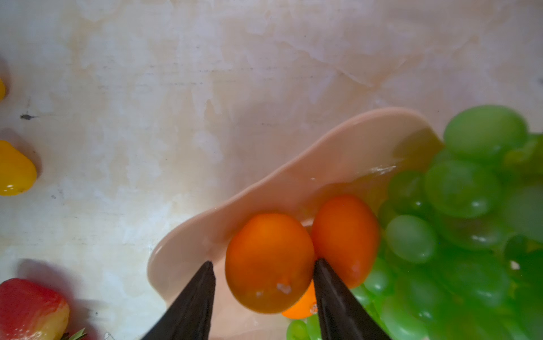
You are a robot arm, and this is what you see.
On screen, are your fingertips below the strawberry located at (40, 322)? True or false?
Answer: false
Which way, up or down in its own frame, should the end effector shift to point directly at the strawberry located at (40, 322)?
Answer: down
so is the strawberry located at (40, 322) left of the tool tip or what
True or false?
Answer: true
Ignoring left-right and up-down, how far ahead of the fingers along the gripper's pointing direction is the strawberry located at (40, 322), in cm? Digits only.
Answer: 1.4
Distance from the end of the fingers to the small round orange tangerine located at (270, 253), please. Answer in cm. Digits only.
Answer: 1.8
